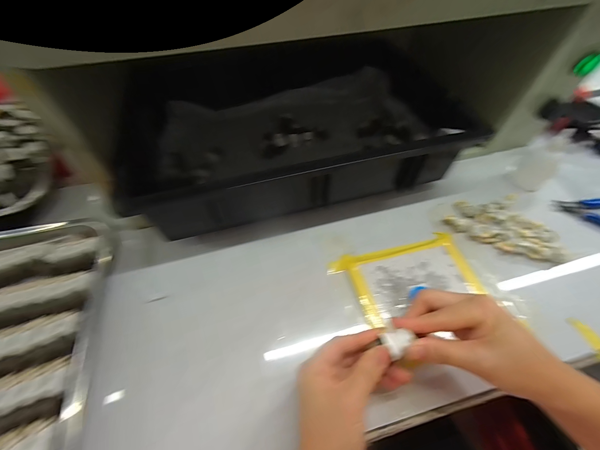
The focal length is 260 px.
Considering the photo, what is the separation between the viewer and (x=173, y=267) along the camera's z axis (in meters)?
0.32

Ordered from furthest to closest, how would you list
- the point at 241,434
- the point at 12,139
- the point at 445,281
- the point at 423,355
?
the point at 12,139, the point at 445,281, the point at 241,434, the point at 423,355

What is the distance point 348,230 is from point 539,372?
0.733 feet

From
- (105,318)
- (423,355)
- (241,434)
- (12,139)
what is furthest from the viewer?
(12,139)

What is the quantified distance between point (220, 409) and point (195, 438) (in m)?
0.03

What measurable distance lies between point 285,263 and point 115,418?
0.706 ft

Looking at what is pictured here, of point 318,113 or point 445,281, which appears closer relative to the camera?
point 445,281

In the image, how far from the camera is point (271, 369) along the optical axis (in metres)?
0.28

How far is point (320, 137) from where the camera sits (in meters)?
0.44

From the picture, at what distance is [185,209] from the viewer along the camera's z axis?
294mm

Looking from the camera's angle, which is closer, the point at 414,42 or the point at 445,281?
the point at 445,281

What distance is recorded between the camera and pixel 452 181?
46.0cm

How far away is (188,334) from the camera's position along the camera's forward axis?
0.932 ft

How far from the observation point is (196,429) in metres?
0.24

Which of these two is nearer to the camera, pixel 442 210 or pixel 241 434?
pixel 241 434

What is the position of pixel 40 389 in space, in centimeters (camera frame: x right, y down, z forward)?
(-23.4, 14.9, 23.7)

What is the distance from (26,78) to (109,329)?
9.17 inches

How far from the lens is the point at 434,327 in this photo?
0.717 feet

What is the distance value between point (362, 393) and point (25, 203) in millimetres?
478

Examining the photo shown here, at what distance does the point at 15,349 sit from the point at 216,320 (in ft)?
0.61

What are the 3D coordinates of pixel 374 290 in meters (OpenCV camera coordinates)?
(0.089, 0.078, 0.313)

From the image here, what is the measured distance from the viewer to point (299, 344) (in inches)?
11.56

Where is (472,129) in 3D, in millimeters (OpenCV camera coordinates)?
(231, -128, 351)
